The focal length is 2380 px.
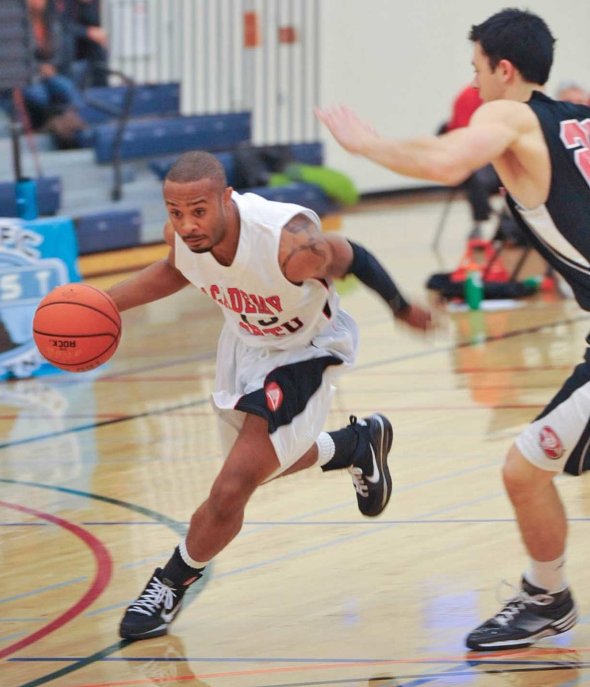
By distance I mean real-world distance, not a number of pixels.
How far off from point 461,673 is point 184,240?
1.46 meters

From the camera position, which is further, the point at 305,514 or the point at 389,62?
the point at 389,62

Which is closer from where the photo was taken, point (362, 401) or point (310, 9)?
point (362, 401)

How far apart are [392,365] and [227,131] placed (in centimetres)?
1369

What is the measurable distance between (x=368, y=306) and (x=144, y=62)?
38.2 feet

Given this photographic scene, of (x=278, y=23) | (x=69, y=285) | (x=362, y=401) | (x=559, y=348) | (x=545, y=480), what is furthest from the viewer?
(x=278, y=23)

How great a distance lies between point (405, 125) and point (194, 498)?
83.7 ft

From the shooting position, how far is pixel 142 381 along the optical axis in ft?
46.1

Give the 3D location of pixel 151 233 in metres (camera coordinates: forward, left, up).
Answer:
(24.47, 1.48, 1.14)

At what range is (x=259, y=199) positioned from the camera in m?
7.29

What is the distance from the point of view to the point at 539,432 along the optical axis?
6.33m

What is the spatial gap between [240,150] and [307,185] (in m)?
1.49

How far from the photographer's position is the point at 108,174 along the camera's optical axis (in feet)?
82.5

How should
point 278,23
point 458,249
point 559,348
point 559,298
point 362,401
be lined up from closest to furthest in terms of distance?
point 362,401, point 559,348, point 559,298, point 458,249, point 278,23

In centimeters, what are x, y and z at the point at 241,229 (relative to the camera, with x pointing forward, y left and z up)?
(700, 16, 34)

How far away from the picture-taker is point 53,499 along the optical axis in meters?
9.72

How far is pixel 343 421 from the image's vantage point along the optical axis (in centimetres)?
1191

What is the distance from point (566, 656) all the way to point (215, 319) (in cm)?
1155

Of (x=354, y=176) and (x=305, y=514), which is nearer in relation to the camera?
(x=305, y=514)

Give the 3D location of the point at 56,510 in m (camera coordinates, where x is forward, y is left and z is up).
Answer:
(9.42, 0.95, -0.66)

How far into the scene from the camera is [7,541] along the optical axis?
8.70 metres

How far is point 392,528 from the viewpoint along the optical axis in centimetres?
877

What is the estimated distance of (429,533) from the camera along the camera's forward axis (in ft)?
28.1
